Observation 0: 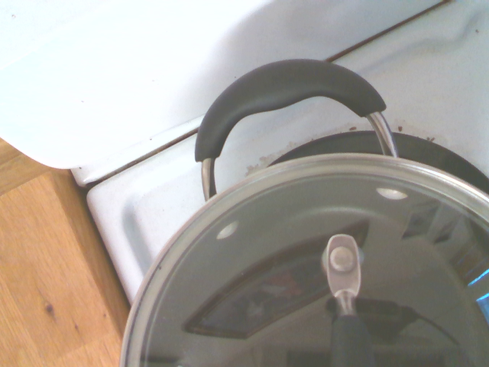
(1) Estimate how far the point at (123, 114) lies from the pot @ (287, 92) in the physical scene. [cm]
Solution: Roughly 11.6 centimeters
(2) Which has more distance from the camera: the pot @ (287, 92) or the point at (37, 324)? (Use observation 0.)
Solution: The point at (37, 324)
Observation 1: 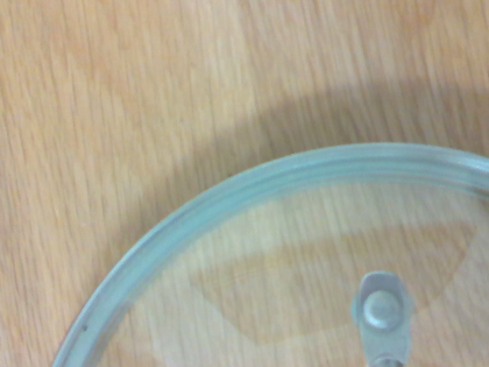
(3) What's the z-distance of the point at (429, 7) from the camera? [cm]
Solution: Roughly 21.0 centimeters
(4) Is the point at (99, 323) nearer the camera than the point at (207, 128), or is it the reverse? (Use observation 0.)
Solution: The point at (207, 128)
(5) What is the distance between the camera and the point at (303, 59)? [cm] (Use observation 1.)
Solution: Roughly 21.0 centimeters
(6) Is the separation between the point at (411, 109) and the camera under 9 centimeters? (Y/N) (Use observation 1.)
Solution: N
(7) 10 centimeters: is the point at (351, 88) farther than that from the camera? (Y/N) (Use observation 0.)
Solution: Y
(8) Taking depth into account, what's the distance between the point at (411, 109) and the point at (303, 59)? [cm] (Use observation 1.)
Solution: Roughly 3.5 centimeters
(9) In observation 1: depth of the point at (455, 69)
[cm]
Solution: Roughly 20.8 centimeters
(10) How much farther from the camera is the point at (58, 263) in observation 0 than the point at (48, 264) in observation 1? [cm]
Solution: 9.9 centimeters
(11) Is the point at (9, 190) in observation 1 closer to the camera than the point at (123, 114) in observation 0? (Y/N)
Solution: Y
